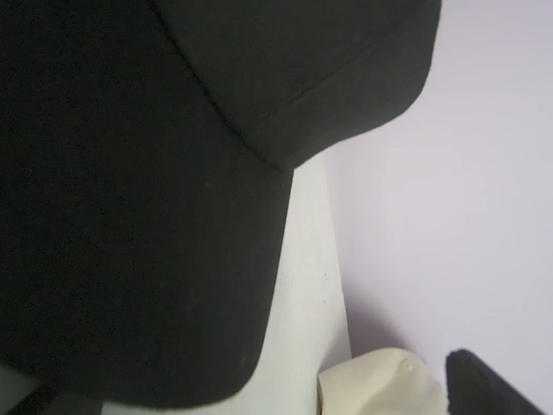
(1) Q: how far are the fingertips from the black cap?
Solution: roughly 0.092 metres
